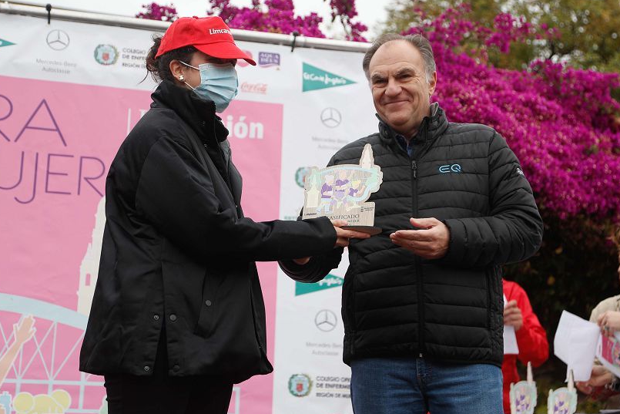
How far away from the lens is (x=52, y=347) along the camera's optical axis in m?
4.02

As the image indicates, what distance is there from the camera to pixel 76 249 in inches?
163

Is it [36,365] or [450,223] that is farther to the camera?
[36,365]

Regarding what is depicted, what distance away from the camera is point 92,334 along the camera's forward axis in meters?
2.30

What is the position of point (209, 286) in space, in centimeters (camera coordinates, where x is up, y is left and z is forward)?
(-22, 28, 236)

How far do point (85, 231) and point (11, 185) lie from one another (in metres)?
0.41

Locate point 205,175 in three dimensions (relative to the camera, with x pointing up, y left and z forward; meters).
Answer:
(0.09, 0.30, 2.42)

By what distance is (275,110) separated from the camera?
14.6 ft

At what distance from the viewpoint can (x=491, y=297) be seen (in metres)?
2.55

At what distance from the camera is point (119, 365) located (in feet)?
7.28

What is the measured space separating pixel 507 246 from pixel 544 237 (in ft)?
20.7

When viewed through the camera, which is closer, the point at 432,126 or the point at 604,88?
the point at 432,126

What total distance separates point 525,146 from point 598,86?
5.51 ft

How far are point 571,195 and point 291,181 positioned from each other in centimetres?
375

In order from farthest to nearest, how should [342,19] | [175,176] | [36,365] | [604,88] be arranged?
1. [604,88]
2. [342,19]
3. [36,365]
4. [175,176]

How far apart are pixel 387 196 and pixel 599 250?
6.24 m

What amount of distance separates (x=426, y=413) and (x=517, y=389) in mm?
1088

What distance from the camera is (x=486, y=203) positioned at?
263 centimetres

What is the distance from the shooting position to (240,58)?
8.31ft

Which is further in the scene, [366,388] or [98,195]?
[98,195]

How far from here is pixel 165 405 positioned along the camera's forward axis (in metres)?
2.28

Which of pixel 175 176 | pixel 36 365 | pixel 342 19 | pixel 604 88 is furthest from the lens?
pixel 604 88

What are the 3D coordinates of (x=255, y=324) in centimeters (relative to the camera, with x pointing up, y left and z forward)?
(-34, 16, 244)
